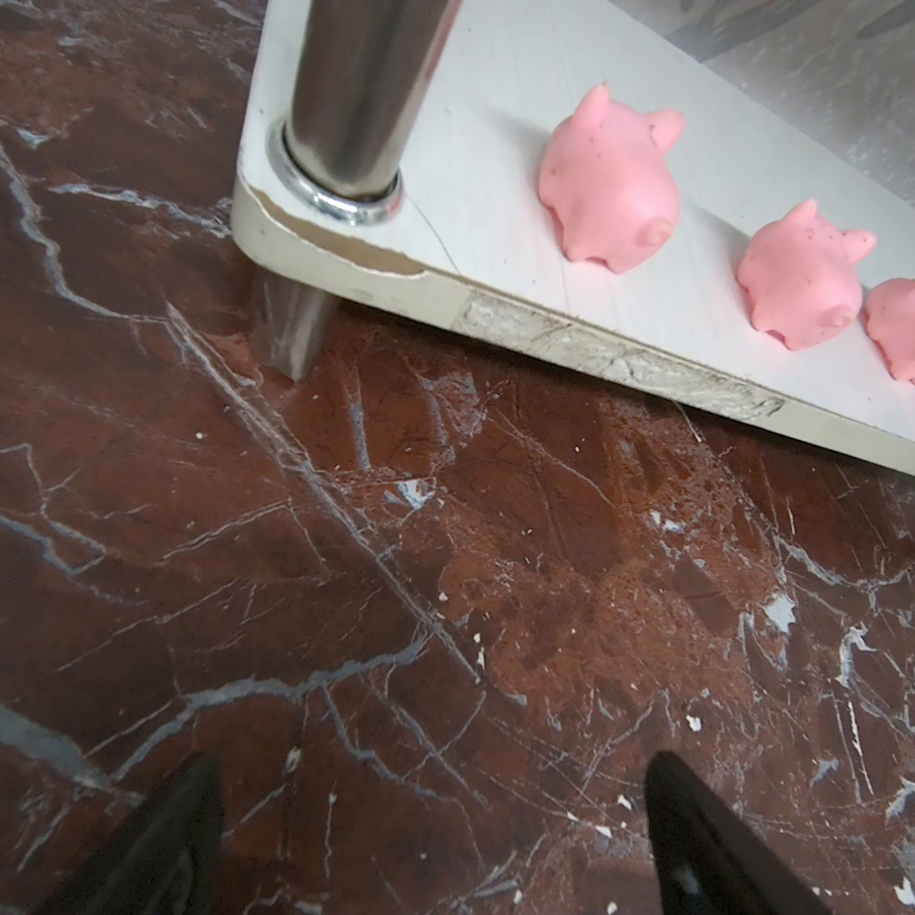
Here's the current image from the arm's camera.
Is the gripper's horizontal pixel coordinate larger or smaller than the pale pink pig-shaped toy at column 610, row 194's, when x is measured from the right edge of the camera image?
larger
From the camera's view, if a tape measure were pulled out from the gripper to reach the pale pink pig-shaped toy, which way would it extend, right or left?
right
